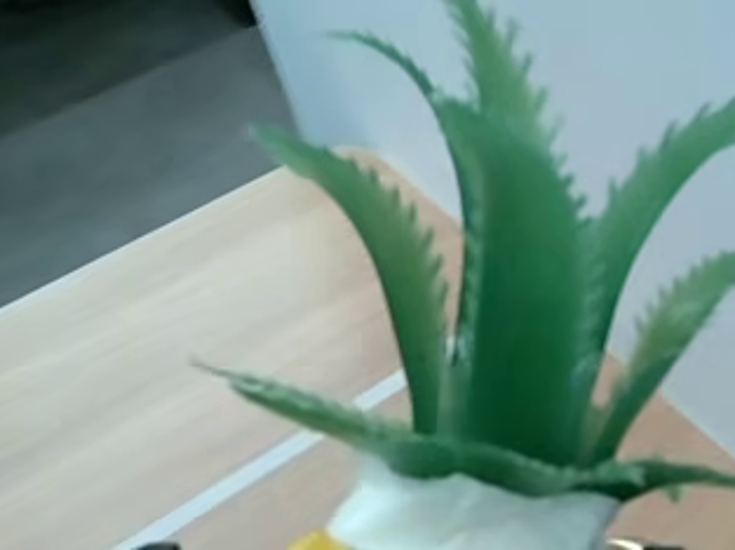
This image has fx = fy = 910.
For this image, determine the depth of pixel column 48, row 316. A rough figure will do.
60 cm

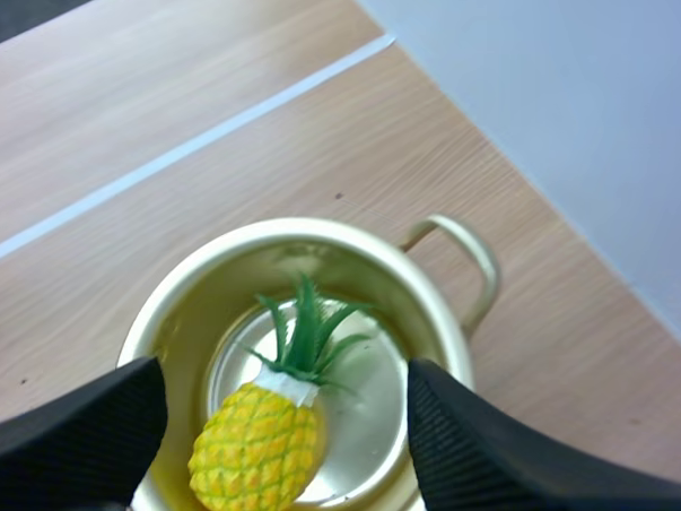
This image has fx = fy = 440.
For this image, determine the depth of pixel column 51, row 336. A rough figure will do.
30 cm

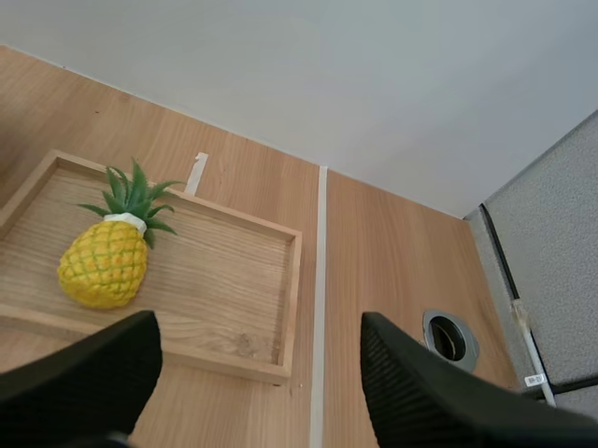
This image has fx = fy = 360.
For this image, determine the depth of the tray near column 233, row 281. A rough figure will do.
35 cm

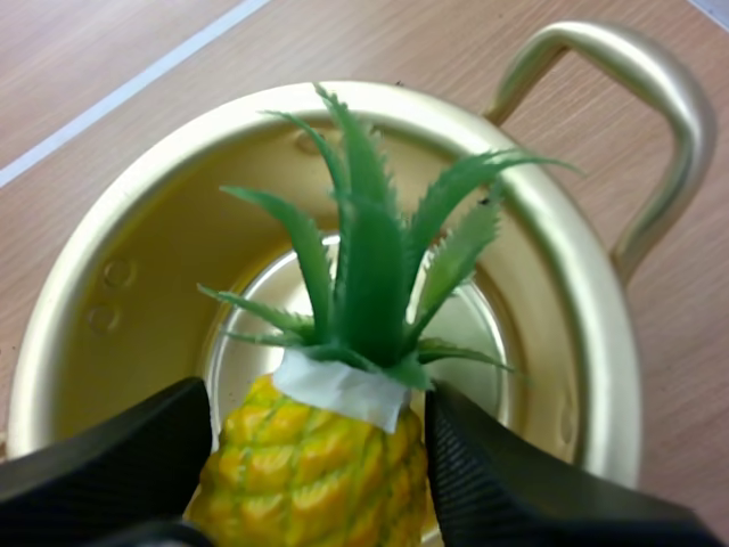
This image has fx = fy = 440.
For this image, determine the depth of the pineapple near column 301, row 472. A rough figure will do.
9 cm

